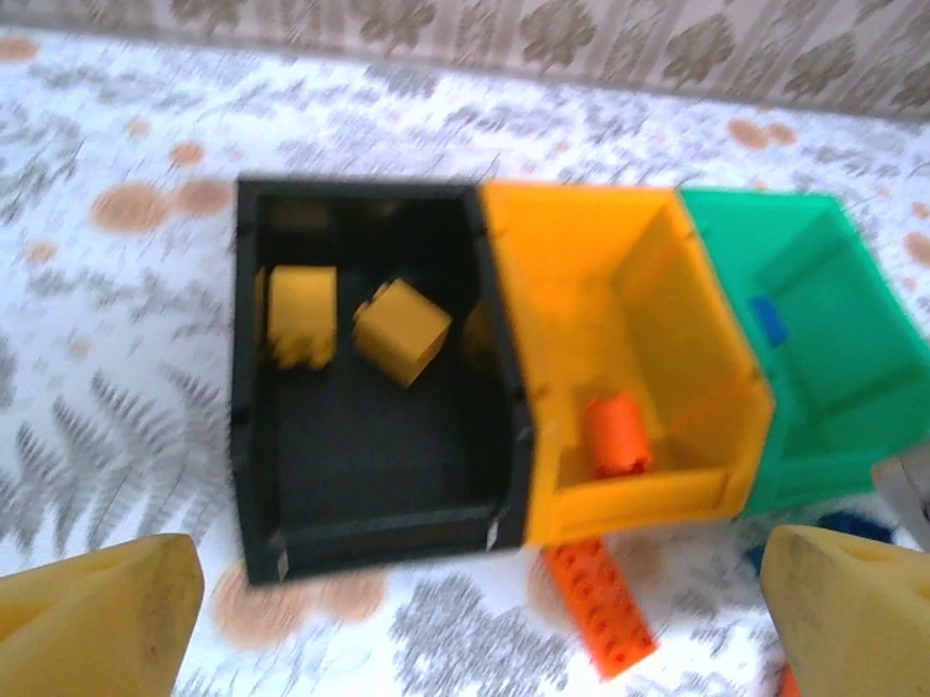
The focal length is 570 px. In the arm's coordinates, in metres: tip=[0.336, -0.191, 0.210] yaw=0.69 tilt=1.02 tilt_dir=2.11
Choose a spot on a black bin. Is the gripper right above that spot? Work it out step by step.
Black bin: pixel (371, 537)
Going straight down, the gripper lands at: (377, 642)
Offset right in the image ≈ -0.010 m
Offset up in the image ≈ 0.037 m
Image right, in the arm's axes = (cos(yaw), sin(yaw)) = (cos(0.69), sin(0.69)) = (0.771, 0.637)
Image up, in the arm's axes = (-sin(yaw), cos(yaw)) = (-0.637, 0.771)
Move = offset right × image right + offset up × image up = -0.010 × (0.771, 0.637) + 0.037 × (-0.637, 0.771) = (-0.031, 0.022) m
New position = tip + move = (0.336, -0.191) + (-0.031, 0.022) = (0.305, -0.169) m
Distance to move = √((-0.031)² + 0.022²) = 0.038 m
Lined up (within 0.02 m)? 0.038 ≥ 0.02, so no
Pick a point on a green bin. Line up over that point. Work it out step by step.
Green bin: pixel (858, 365)
Going straight down, the gripper lands at: (377, 642)
Offset right in the image ≈ 0.275 m
Offset up in the image ≈ 0.150 m
Image right, in the arm's axes = (cos(yaw), sin(yaw)) = (cos(0.69), sin(0.69)) = (0.771, 0.637)
Image up, in the arm's axes = (-sin(yaw), cos(yaw)) = (-0.637, 0.771)
Move = offset right × image right + offset up × image up = 0.275 × (0.771, 0.637) + 0.150 × (-0.637, 0.771) = (0.116, 0.291) m
New position = tip + move = (0.336, -0.191) + (0.116, 0.291) = (0.452, 0.100) m
Distance to move = √(0.116² + 0.291²) = 0.313 m
Lined up already (within 0.02 m)? 0.313 ≥ 0.02, so no
